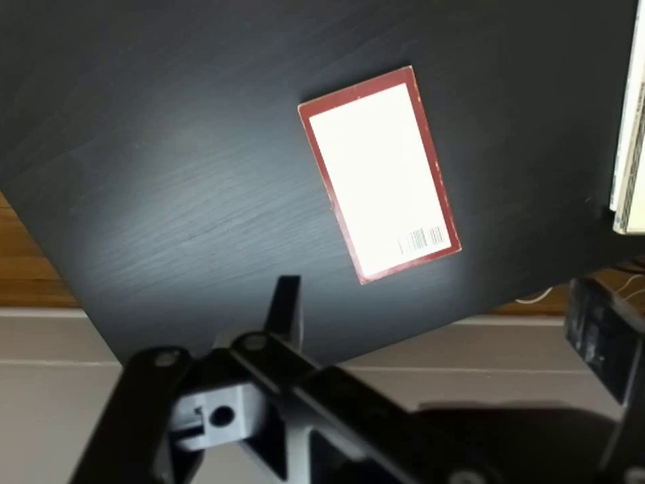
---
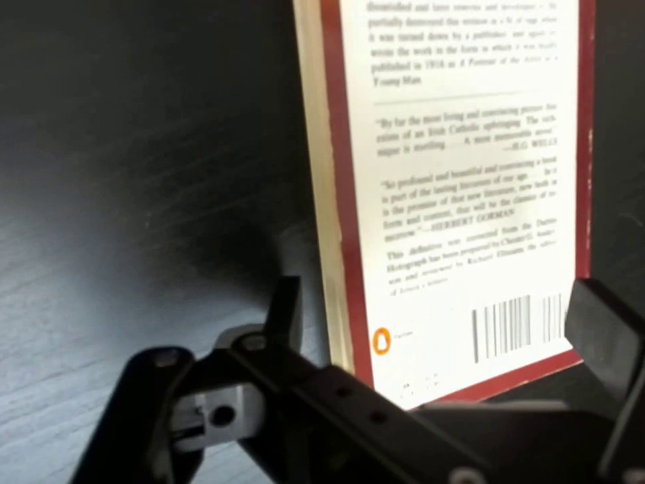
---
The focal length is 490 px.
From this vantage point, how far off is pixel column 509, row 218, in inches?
Maybe 7.5 inches.
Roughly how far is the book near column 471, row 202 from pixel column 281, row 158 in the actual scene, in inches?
Straight line: 2.9 inches.
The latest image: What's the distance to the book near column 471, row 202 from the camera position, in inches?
The book near column 471, row 202 sits about 7.3 inches away.
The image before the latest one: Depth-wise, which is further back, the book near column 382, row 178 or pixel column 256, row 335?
Farther: the book near column 382, row 178
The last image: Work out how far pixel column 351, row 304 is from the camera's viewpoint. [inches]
Close to 7.0 inches.
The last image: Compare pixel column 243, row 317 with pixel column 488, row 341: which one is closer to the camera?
Should be pixel column 243, row 317.
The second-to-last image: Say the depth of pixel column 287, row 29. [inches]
Estimated at 17.0 inches.
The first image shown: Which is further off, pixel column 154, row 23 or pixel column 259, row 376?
Pixel column 154, row 23 is farther.
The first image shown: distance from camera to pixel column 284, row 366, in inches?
Roughly 4.2 inches from the viewpoint.
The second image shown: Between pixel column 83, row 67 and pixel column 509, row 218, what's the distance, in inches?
Roughly 6.1 inches.
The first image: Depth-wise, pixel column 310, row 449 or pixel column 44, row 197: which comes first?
The nearer one is pixel column 310, row 449.
